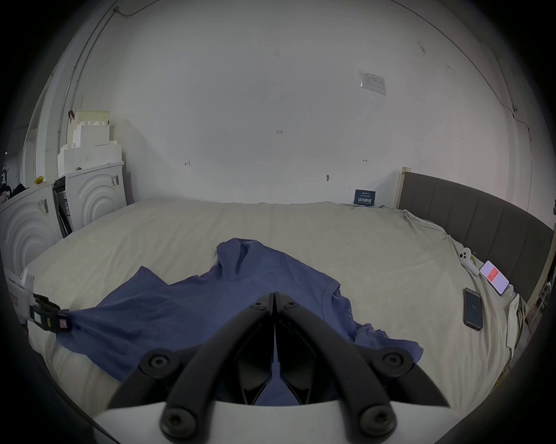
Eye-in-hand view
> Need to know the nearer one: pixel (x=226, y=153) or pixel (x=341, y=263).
Pixel (x=341, y=263)
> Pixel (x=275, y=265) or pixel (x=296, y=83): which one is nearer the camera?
Pixel (x=275, y=265)
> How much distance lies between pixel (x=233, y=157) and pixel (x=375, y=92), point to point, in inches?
45.3 inches
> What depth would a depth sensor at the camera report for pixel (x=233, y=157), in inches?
39.2 inches
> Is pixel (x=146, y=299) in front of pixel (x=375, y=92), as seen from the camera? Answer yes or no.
Yes
